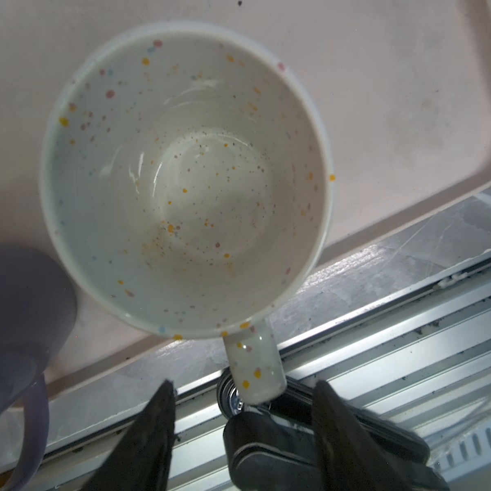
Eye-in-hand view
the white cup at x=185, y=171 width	9 cm.
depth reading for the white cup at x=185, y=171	17 cm.
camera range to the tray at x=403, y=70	17 cm.
